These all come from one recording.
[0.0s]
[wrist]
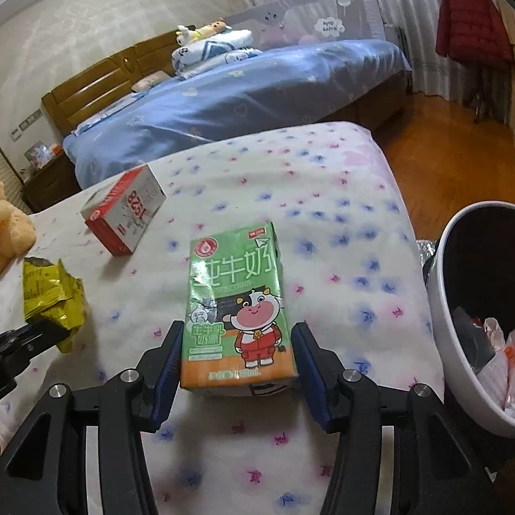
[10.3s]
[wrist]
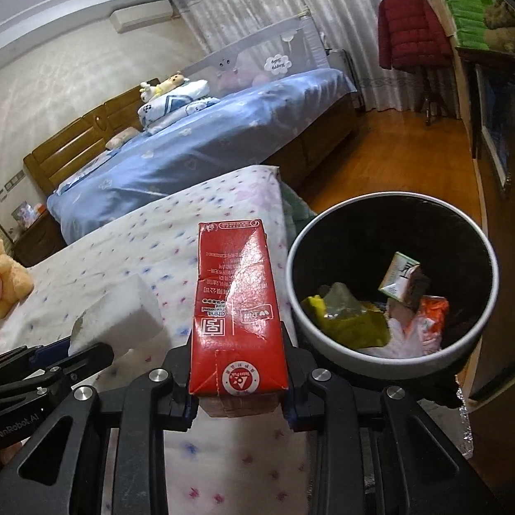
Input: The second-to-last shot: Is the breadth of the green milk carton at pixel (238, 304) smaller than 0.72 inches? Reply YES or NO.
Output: NO
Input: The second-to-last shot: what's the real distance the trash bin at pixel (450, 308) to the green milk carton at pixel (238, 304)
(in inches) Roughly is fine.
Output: Straight-line distance, the trash bin at pixel (450, 308) to the green milk carton at pixel (238, 304): 5 inches.
